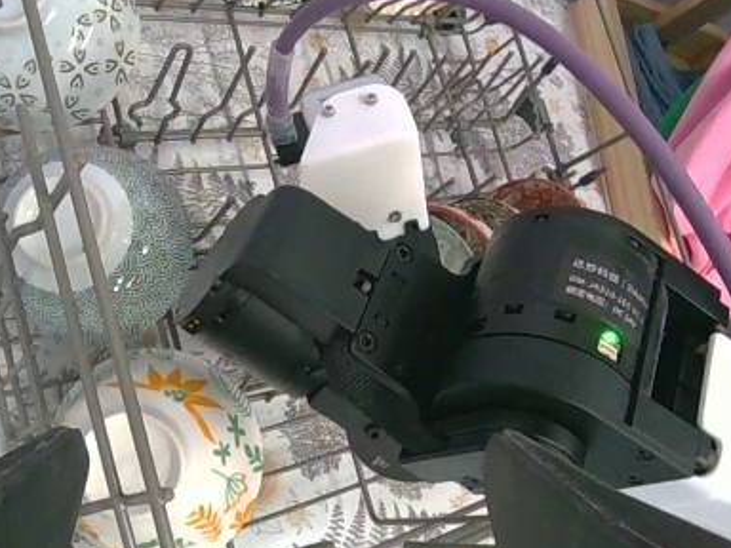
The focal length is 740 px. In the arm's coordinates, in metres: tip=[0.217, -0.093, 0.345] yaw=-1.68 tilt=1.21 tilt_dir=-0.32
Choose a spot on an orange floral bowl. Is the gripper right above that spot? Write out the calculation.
Orange floral bowl: at (204, 432)
Going straight down, the gripper lands at: (9, 509)
Error right in the image ≈ 0.071 m
Error up in the image ≈ 0.034 m
Image right, in the arm's axes = (cos(yaw), sin(yaw)) = (cos(-1.68), sin(-1.68)) = (-0.109, -0.994)
Image up, in the arm's axes = (-sin(yaw), cos(yaw)) = (0.994, -0.109)
Move = error right × image right + error up × image up = 0.071 × (-0.109, -0.994) + 0.034 × (0.994, -0.109) = (0.026, -0.074) m
New position = tip + move = (0.217, -0.093) + (0.026, -0.074) = (0.243, -0.167) m
Distance to move = √(0.026² + (-0.074)²) = 0.078 m
Lined up (within 0.02 m)? 0.078 ≥ 0.02, so no
